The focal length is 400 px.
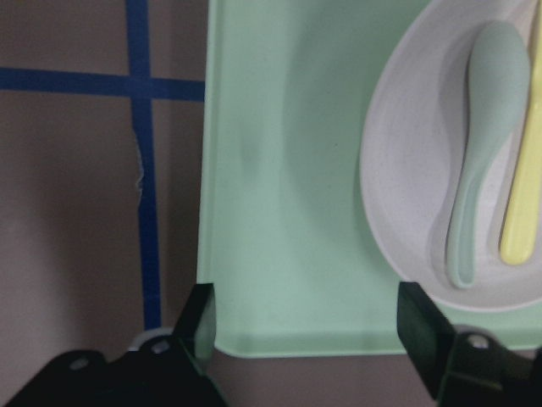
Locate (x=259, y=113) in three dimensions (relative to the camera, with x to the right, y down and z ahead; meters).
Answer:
(-0.009, -0.046, 0.204)

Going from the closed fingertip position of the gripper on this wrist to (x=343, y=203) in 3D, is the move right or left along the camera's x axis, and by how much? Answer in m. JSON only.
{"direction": "right", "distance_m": 0.026}

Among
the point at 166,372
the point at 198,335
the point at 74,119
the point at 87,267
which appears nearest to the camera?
the point at 166,372

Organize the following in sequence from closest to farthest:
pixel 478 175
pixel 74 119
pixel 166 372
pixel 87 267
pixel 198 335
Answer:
pixel 166 372 → pixel 198 335 → pixel 74 119 → pixel 87 267 → pixel 478 175

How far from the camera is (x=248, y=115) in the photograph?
204 mm

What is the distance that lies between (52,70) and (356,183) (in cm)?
16.3

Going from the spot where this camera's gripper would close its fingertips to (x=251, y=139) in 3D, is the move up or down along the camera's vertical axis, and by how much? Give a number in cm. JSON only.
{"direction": "up", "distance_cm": 7.1}

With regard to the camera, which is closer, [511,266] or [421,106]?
[421,106]

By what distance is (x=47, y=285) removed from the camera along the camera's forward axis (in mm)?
211

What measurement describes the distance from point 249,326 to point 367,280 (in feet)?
0.25

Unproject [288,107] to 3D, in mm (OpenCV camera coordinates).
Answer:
(5, -49, 205)

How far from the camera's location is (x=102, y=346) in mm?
228

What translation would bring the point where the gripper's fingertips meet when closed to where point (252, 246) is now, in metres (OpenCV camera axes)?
(-0.026, -0.014, 0.065)

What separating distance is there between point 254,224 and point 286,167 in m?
0.04

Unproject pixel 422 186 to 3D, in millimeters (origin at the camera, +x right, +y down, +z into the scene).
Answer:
(84, -9, 230)

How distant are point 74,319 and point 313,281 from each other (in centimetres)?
13.7

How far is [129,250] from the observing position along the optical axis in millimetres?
214

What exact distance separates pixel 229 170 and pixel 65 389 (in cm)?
13.7

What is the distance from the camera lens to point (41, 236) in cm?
20.4

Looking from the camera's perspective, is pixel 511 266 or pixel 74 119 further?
pixel 511 266

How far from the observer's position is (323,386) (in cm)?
26.7

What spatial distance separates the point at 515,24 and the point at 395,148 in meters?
0.09

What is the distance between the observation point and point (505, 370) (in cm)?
9.7

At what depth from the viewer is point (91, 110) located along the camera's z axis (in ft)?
0.62

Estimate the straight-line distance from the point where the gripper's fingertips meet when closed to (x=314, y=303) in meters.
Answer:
0.09

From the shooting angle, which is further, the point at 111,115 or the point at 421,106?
the point at 421,106

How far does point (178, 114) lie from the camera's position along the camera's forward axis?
0.20 metres
